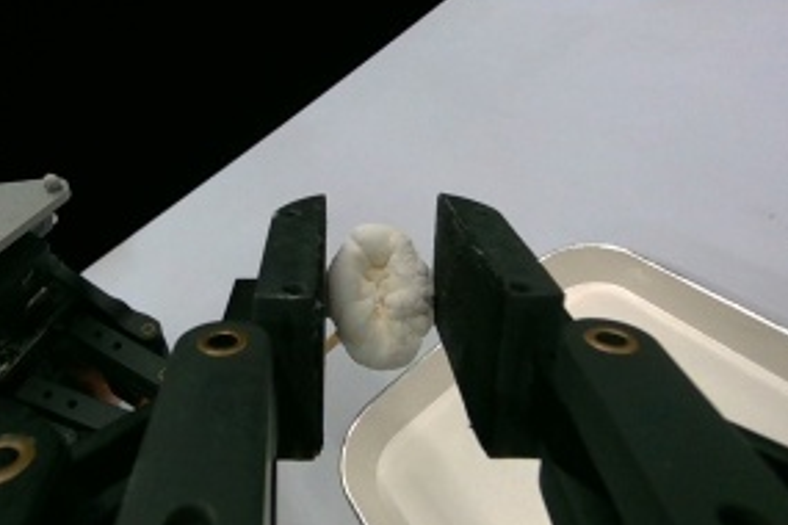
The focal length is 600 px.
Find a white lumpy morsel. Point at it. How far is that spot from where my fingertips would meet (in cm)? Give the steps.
Where the fingertips would meet: pixel (378, 241), depth ≈ 11.2 cm
White lumpy morsel: pixel (380, 291), depth ≈ 8.7 cm
Forward = object depth - fingertip depth = 8.7 - 11.2 = -2.5 cm
Right of the fingertips ≈ -0.2 cm
Down from the fingertips ≈ 0.6 cm
Distance = √(forward² + right² + down²) = √((-2.5)² + (-0.2)² + 0.6²) = 2.6 cm
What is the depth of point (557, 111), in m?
0.368
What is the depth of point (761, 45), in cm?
31.9
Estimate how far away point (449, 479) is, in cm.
23.0
